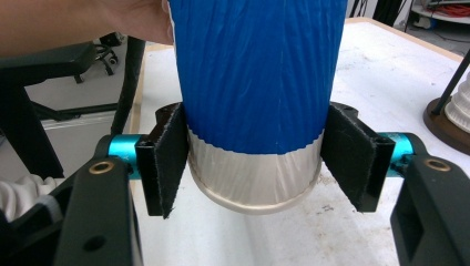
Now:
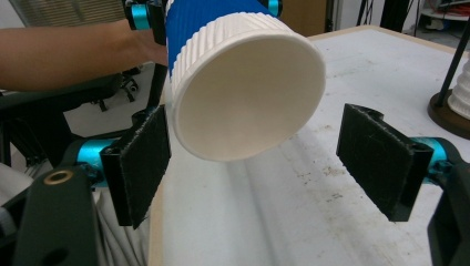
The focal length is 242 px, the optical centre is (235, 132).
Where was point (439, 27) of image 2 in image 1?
[426, 25]
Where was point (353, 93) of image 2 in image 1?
[348, 91]
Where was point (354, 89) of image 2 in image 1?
[349, 87]
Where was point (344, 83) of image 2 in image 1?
[339, 79]
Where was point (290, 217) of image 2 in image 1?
[277, 231]
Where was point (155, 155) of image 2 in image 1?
on the gripper
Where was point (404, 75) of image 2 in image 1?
[400, 76]
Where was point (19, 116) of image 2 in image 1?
out of view
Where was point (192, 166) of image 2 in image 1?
hidden
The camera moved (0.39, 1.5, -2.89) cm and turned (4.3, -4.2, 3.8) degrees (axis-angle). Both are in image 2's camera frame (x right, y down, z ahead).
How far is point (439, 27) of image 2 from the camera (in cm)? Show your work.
In image 1: (426, 25)
Lens distortion: small
Without the rotation = (426, 25) rotated by (-4.3, 4.2, -3.8) degrees = (442, 27)
Shift in x = 442 - 439 = 3 px, too small to triangulate
Estimated depth ≈ 218.3 cm
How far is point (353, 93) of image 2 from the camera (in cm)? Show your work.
In image 1: (348, 91)
Lens distortion: small
Without the rotation = (348, 91) rotated by (-4.3, 4.2, -3.8) degrees = (366, 100)
Shift in x = 366 - 353 = 13 px
Pixels from centre = 366 - 235 = 131 px
Depth = (focal length × move right - pixels from centre × move ahead) / shift = (242 × 0.39 - 131 × (-2.89)) / 13 = (94.38 - (-378.59)) / 13 = 472.97 / 13 = 36.4 cm
